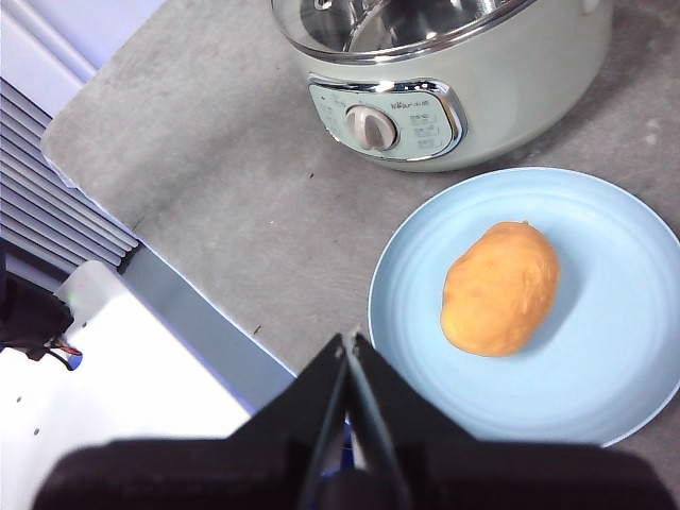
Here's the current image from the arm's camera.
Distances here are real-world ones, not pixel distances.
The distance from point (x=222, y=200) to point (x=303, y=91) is 151 millimetres.
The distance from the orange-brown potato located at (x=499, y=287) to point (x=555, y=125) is 180 millimetres.
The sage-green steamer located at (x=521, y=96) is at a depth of 322 millimetres.
